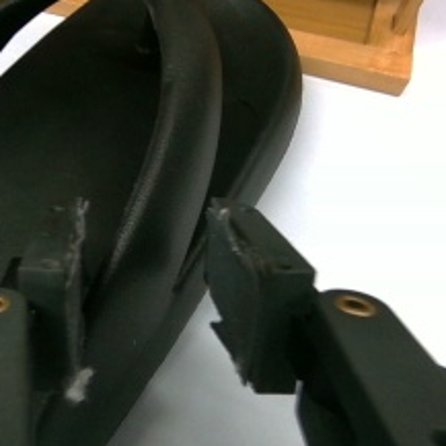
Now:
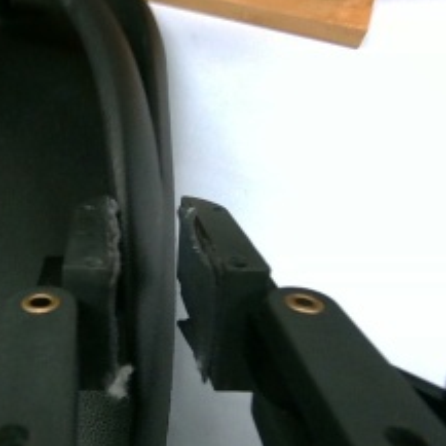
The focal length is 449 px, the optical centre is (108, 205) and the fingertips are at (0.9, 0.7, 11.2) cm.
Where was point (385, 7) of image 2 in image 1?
[424, 50]
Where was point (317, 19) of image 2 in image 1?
[357, 67]
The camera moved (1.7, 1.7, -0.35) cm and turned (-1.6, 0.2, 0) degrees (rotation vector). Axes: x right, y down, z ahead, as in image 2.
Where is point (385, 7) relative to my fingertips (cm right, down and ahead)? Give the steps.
Same point in image 1: (424, 50)
Lens distortion: small
Without the rotation = (424, 50) rotated by (1.6, -0.2, 0) degrees = (425, 36)
Disparity in x = 425 - 385 = 40 px
Pixels from centre = 425 - 108 = 317 px
Depth = (focal length · move right - pixels from centre · move ahead) / disparity = (449 · 1.7 - 317 · (-0.35)) / 40 = (763.3 - (-110.95)) / 40 = 874.25 / 40 = 21.9 cm
Right of the camera ≈ 13.7 cm
Down from the camera ≈ -9.8 cm
From the fingertips = (right, down, depth) - fingertips = (13.7, -9.8, 21.9) - (0.9, 0.7, 11.2) = (12.8, -10.5, 10.7) cm
Between the fingers? no
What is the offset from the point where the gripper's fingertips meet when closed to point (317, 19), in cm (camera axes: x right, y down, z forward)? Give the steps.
Same point in image 1: (357, 67)
Lens distortion: small
Without the rotation = (357, 67) rotated by (1.6, -0.2, 0) degrees = (357, 53)
Disparity in x = 357 - 317 = 40 px
Pixels from centre = 357 - 108 = 249 px
Depth = (focal length · move right - pixels from centre · move ahead) / disparity = (449 · 1.7 - 249 · (-0.35)) / 40 = (763.3 - (-87.15)) / 40 = 850.45 / 40 = 21.3 cm
Right of the camera ≈ 10.0 cm
Down from the camera ≈ -8.9 cm
From the fingertips = (right, down, depth) - fingertips = (10.0, -8.9, 21.3) - (0.9, 0.7, 11.2) = (9.1, -9.6, 10.1) cm
Between the fingers? no
